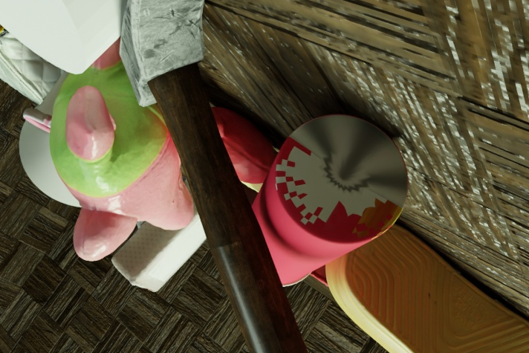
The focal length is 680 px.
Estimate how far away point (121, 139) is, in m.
0.516
